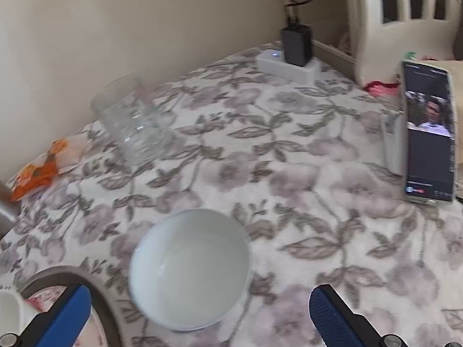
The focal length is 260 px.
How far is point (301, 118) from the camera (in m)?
0.34
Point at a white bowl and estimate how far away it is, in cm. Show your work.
Location: (191, 274)
Opposite edges: (144, 316), (238, 222)
Size in pixels = √((238 - 144)² + (316 - 222)²) = 133 px
Actual size ≈ 11.8 cm
Depth = focal length · actual size / size in pixels = 260 · 11.8 / 133 = 23.1 cm
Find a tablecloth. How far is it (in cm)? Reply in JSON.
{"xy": [343, 240], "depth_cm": 23.8}
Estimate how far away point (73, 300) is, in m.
0.09
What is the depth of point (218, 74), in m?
0.47
